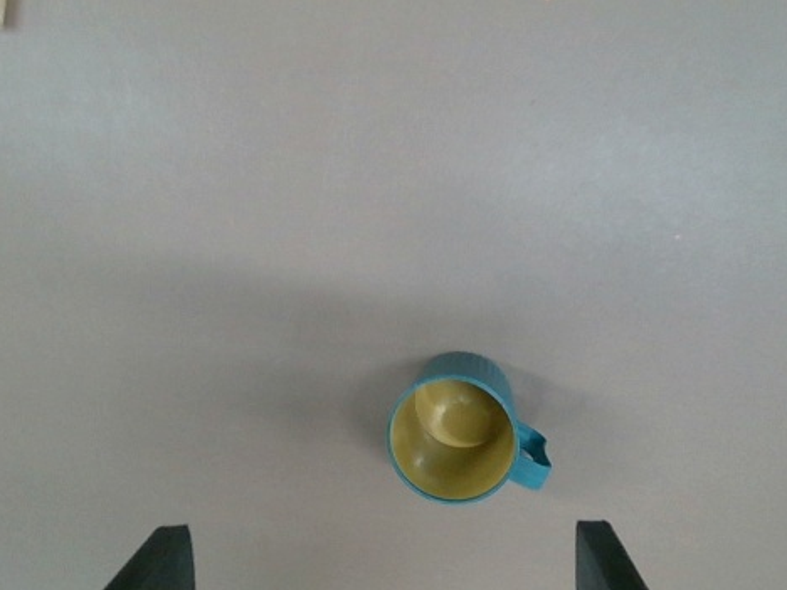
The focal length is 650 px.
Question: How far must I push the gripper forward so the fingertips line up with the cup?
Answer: approx. 30.9 cm

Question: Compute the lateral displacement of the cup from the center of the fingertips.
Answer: 3.7 cm to the right

